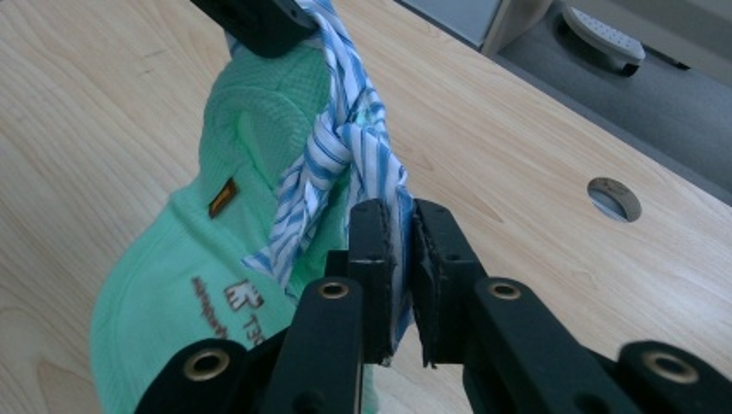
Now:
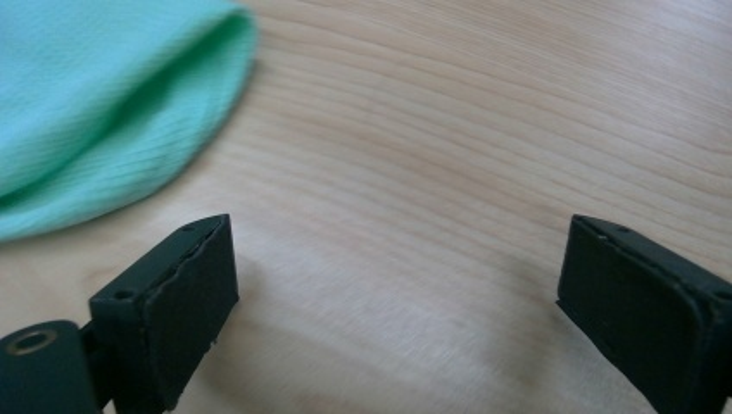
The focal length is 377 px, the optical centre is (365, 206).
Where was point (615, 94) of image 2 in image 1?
out of view
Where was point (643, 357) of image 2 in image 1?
on the gripper
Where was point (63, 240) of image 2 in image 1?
out of view
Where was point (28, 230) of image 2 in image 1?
out of view
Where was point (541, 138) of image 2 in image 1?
out of view
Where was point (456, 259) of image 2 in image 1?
out of view
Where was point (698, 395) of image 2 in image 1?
on the gripper
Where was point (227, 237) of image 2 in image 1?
on the gripper
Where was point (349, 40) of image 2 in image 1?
out of view
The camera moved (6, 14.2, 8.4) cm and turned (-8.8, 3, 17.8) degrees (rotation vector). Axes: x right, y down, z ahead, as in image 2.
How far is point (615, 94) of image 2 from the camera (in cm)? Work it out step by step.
In image 1: out of view, so can't triangulate
Depth by eye ≈ 13.8 cm
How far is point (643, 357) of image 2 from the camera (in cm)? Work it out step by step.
In image 1: it moves with the camera, so can't triangulate
Depth by eye ≈ 6.5 cm
